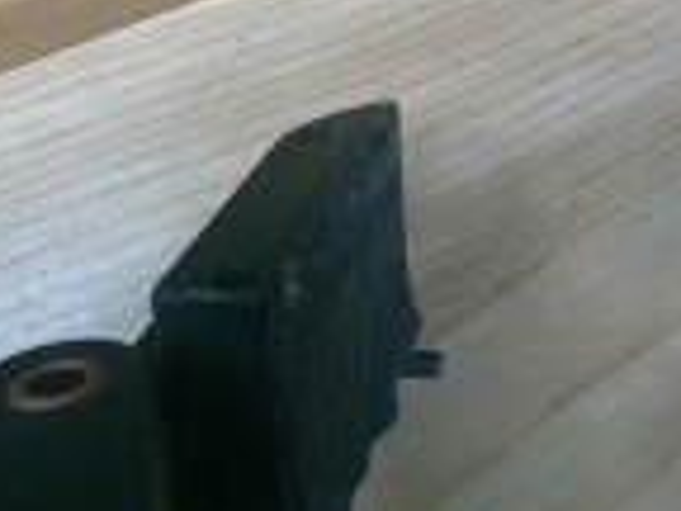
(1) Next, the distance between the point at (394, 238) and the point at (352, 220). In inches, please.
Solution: 0.5 in
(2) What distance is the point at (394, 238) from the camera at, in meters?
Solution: 0.091 m
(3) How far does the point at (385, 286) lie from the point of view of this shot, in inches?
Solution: 3.4 in
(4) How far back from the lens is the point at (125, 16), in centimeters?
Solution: 12.9 cm
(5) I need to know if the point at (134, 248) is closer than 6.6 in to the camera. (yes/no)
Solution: yes
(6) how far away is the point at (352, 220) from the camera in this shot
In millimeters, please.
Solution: 78 mm
